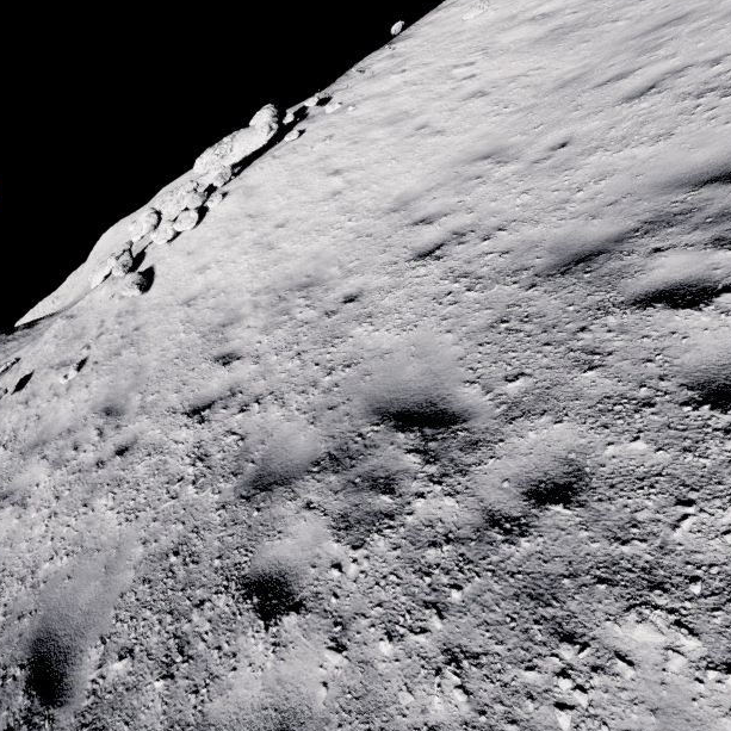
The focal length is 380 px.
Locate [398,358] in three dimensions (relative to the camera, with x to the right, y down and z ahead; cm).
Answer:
(39, -9, 450)

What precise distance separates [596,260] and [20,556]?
7.89 m

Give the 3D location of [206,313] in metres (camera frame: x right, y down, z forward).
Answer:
(-3.32, -1.10, 7.98)

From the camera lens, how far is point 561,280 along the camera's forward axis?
405 centimetres

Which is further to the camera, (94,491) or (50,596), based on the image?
(94,491)

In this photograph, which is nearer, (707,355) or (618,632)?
(618,632)

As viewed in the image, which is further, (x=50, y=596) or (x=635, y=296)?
(x=50, y=596)

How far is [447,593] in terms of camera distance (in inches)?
97.2

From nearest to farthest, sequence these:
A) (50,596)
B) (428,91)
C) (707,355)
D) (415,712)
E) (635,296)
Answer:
1. (415,712)
2. (707,355)
3. (635,296)
4. (50,596)
5. (428,91)

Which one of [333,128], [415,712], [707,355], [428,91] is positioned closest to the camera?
[415,712]

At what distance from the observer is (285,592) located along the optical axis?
299cm

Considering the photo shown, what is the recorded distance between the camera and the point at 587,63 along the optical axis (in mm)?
7682

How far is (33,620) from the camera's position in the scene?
4082mm

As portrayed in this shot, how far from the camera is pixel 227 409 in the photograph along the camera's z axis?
17.5 feet

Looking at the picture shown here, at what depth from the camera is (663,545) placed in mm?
2097

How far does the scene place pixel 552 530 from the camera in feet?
7.94

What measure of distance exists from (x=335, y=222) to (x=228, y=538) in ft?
21.5

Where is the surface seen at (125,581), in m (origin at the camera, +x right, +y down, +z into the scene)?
(-2.44, 2.20, 3.89)

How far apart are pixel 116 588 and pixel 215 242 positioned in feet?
27.2

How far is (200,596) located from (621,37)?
11749 millimetres

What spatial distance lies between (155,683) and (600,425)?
3.86 meters

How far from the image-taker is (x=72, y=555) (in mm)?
4624

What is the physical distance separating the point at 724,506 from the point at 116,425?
741cm
